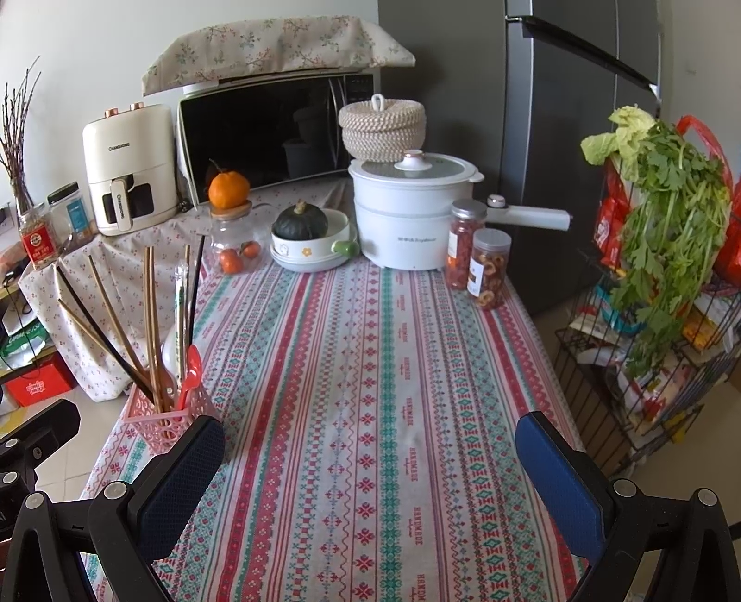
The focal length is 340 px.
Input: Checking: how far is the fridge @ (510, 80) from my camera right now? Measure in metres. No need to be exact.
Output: 0.56 metres
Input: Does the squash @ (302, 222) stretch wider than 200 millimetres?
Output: no
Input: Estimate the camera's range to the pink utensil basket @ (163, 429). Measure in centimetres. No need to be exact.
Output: 28 centimetres
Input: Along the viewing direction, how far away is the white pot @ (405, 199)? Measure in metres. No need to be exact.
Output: 0.53 metres
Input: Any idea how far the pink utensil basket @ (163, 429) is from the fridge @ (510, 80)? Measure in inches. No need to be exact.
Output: 33 inches
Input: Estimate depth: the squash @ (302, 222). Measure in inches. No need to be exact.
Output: 24 inches
